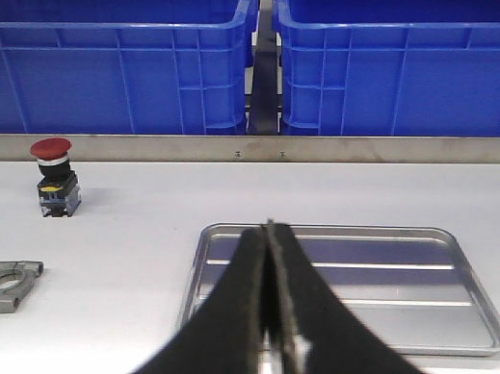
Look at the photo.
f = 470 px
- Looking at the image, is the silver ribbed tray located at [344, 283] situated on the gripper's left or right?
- right
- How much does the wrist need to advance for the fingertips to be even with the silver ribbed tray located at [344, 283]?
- 0.216m
